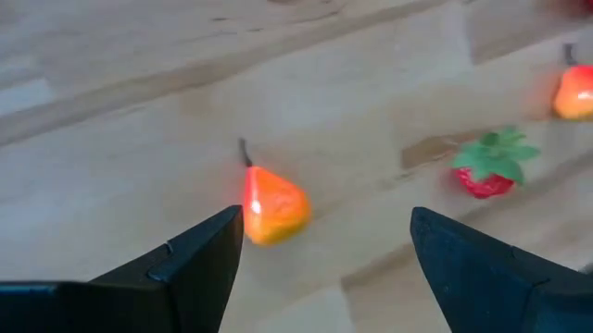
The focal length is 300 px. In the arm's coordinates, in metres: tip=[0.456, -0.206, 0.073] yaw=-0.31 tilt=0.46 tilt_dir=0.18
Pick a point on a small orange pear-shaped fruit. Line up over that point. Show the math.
Small orange pear-shaped fruit: pixel (276, 208)
Going straight down, the gripper lands at: (299, 205)
Gap right in the image ≈ -0.010 m
Gap up in the image ≈ -0.001 m
Image right, in the arm's axes = (cos(yaw), sin(yaw)) = (cos(-0.31), sin(-0.31)) = (0.952, -0.305)
Image up, in the arm's axes = (-sin(yaw), cos(yaw)) = (0.305, 0.952)
Move = gap right * image right + gap up * image up = -0.010 * (0.952, -0.305) + (-0.001) * (0.305, 0.952) = (-0.010, 0.002) m
New position = tip + move = (0.456, -0.206) + (-0.010, 0.002) = (0.446, -0.204) m
Length of the move = sqrt((-0.010)^2 + 0.002^2) = 0.010 m
Lined up already (within 0.02 m)? 0.010 < 0.02, so yes
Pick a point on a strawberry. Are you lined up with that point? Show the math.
Strawberry: pixel (486, 166)
Going straight down, the gripper lands at: (299, 205)
Gap right in the image ≈ 0.108 m
Gap up in the image ≈ 0.011 m
Image right, in the arm's axes = (cos(yaw), sin(yaw)) = (cos(-0.31), sin(-0.31)) = (0.952, -0.305)
Image up, in the arm's axes = (-sin(yaw), cos(yaw)) = (0.305, 0.952)
Move = gap right * image right + gap up * image up = 0.108 * (0.952, -0.305) + 0.011 * (0.305, 0.952) = (0.106, -0.022) m
New position = tip + move = (0.456, -0.206) + (0.106, -0.022) = (0.562, -0.228) m
Length of the move = sqrt(0.106^2 + (-0.022)^2) = 0.108 m
Lined up (within 0.02 m)? 0.108 >= 0.02, so no
